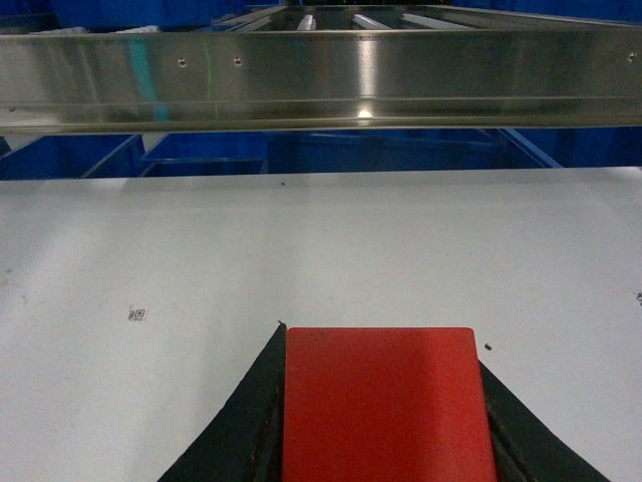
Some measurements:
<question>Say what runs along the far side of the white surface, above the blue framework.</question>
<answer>A shiny metal beam</answer>
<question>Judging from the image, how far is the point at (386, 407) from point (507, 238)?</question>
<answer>Straight line: 41.5 cm.</answer>
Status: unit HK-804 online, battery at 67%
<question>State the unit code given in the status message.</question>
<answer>HK-804</answer>
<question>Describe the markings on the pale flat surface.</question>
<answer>It is mostly plain, with a few small dark specks and marks.</answer>
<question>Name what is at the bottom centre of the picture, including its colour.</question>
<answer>A red block-like object</answer>
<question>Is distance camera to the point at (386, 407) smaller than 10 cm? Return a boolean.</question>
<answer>true</answer>
